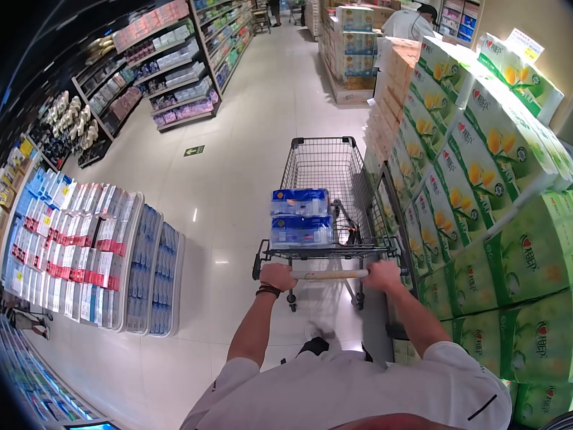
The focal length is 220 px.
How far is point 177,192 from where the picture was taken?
215.1cm

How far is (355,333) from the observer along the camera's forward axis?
1341mm

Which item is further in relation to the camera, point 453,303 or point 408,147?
point 408,147

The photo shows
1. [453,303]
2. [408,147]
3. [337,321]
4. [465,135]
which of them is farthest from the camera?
[337,321]

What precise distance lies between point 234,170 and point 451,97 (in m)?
2.068

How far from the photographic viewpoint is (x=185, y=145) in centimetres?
251.4

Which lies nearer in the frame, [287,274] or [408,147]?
[287,274]

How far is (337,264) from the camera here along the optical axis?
1586 millimetres

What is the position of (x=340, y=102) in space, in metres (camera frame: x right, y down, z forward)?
(0.660, -1.454, 2.510)

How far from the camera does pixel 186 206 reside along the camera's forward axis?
205.8 centimetres

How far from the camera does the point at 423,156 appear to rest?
746mm

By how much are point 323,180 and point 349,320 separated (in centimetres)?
98.5

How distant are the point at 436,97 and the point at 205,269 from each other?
74.81 inches

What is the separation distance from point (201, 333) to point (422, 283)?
5.173 feet

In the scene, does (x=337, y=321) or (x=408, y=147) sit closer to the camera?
(x=408, y=147)

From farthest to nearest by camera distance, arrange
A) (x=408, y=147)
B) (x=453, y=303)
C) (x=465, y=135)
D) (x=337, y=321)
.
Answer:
(x=337, y=321) → (x=408, y=147) → (x=453, y=303) → (x=465, y=135)

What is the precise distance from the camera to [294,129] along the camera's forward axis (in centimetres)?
245.4

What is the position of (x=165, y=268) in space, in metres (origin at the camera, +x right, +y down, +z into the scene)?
(-0.958, 0.403, 1.513)

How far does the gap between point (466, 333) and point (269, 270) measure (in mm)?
673

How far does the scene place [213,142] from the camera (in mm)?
2460

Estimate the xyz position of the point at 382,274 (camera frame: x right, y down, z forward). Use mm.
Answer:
(282, 177, 594)

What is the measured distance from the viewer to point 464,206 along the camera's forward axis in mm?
510

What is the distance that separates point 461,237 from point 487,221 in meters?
0.144
